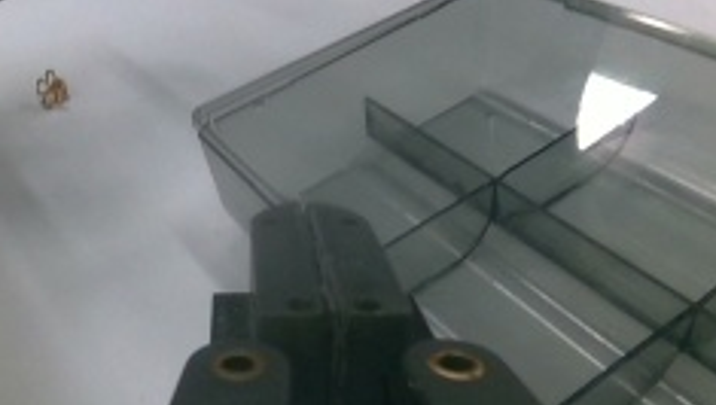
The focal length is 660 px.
Does the spot at pixel column 25, row 135 lie farther from the camera than the spot at pixel column 266, row 89? Write 1 for yes and 0 for no. 1
The spot at pixel column 156, row 19 and the box at column 580, row 199: which of them is farther from the lens? The spot at pixel column 156, row 19, I'd say.
What distance is the spot at pixel column 354, row 156 from the camera at? In millimeters, please. I'd estimate 244 millimeters.
how far away is the spot at pixel column 495, row 254 from the camera in this shot
In millimeters, please. It's roughly 203 millimeters from the lens.
